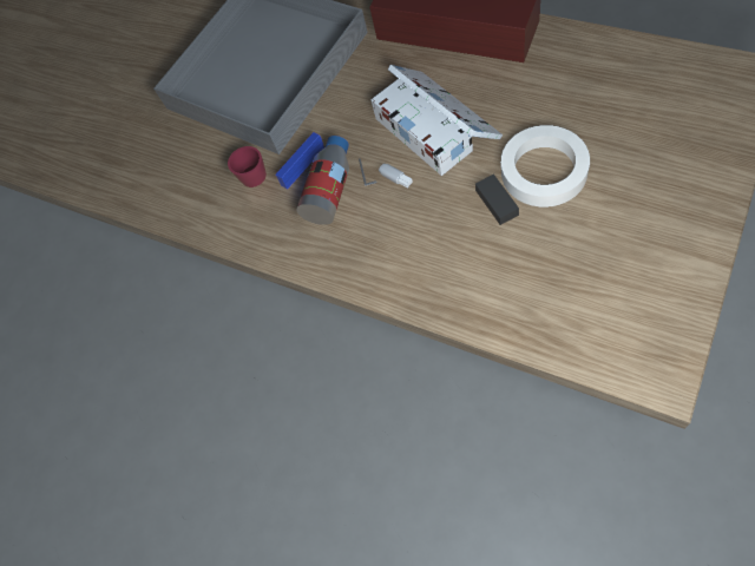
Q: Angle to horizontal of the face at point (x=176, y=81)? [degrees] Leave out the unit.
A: 90
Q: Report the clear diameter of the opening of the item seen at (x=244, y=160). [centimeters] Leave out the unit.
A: 4.2
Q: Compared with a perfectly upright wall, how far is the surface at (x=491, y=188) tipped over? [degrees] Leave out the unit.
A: 90
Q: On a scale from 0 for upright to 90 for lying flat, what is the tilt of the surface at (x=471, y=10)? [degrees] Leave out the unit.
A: 90
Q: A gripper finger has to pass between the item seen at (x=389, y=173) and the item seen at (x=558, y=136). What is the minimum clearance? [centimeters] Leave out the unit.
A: 11.7
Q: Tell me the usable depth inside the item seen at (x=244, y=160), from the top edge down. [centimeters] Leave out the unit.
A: 3.4
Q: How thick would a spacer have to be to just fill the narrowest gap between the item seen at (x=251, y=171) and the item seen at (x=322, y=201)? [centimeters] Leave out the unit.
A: 7.0
